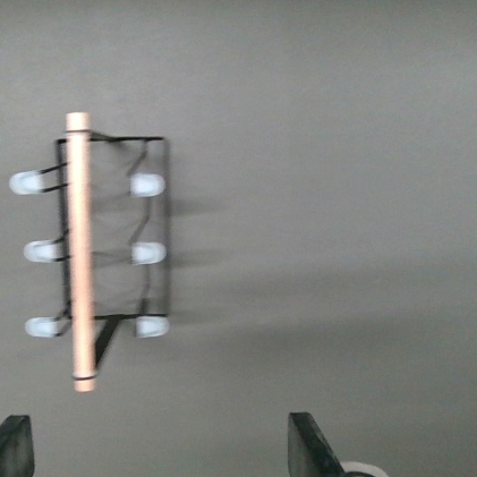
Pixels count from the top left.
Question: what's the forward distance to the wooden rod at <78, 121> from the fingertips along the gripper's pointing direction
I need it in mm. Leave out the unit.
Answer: 213

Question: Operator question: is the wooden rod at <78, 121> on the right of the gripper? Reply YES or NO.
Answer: NO

